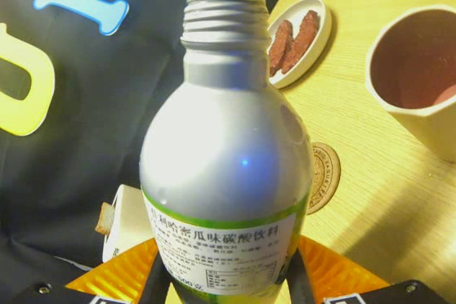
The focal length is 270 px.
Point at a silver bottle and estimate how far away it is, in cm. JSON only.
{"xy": [226, 150], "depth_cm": 7.4}
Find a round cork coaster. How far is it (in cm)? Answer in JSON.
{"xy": [324, 156], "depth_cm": 31.7}
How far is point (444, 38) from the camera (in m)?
0.142
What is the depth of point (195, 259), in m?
0.088
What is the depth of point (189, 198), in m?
0.075
